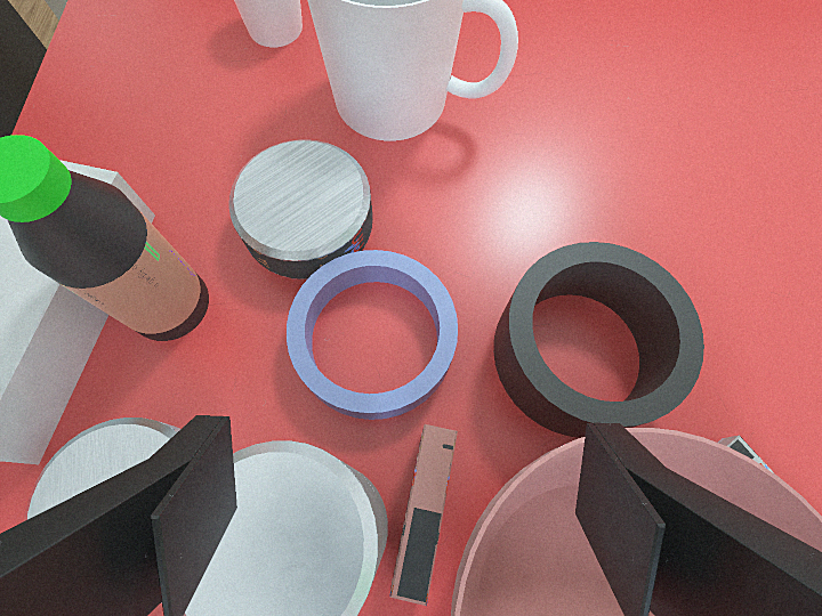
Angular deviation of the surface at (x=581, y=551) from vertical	90 deg
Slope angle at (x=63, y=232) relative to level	67 deg
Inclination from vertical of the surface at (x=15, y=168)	90 deg
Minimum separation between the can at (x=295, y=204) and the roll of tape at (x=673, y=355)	9.7cm
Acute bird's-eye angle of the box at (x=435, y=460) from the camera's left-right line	78 deg
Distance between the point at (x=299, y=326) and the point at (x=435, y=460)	10.6cm
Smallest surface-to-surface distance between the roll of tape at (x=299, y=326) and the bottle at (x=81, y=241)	5.7cm
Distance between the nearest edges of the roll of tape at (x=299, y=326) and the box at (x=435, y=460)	1.5cm
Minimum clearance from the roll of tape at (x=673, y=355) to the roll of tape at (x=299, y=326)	2.4cm
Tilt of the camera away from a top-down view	21 deg
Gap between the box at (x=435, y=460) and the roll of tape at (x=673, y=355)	4.3cm
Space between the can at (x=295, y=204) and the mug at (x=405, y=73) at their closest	3.4cm
